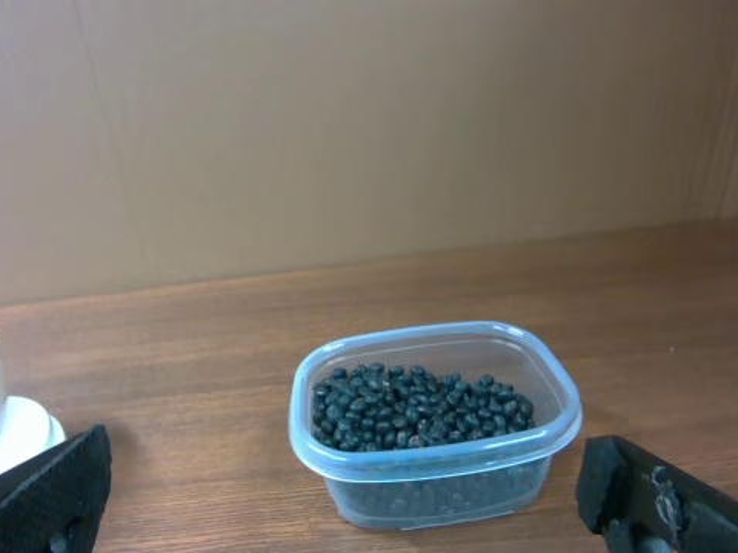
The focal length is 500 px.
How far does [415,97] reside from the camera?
1.888ft

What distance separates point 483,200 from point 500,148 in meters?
0.067

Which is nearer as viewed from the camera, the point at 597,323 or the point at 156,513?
the point at 156,513

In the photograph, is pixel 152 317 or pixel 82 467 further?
pixel 152 317

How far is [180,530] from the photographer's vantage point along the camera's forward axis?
0.300m

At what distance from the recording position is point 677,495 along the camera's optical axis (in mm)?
73

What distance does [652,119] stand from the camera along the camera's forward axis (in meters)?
0.614

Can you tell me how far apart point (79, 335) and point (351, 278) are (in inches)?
12.18

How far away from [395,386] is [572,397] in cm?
10.4

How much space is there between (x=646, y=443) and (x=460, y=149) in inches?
15.21

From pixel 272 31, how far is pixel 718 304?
1.721ft

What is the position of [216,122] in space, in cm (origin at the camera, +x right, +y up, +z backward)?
(-17.5, 17.7, -56.2)

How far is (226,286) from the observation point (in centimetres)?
61.2

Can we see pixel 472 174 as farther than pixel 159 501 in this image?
Yes

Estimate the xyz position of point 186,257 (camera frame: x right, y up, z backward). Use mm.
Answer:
(-232, 25, -627)

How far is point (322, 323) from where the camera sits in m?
0.513

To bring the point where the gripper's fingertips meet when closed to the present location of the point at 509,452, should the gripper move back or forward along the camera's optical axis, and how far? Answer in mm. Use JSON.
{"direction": "forward", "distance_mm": 149}

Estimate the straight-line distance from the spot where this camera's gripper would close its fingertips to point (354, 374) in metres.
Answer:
0.232

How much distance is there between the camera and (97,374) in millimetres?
463

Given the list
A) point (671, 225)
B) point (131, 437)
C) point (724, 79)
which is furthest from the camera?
point (671, 225)

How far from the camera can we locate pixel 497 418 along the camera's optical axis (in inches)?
11.82

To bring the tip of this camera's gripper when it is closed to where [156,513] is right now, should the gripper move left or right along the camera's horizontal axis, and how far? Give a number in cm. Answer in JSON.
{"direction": "left", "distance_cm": 13.3}

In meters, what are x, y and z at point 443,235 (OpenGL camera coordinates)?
(0.096, 0.053, -0.650)

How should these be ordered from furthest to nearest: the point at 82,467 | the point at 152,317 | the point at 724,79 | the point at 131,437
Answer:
the point at 724,79 > the point at 152,317 > the point at 131,437 > the point at 82,467

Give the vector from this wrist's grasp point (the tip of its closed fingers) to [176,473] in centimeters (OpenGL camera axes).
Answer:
(-13.2, -10.3, -24.8)

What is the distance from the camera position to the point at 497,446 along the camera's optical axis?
243mm

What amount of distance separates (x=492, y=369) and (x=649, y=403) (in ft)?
0.403
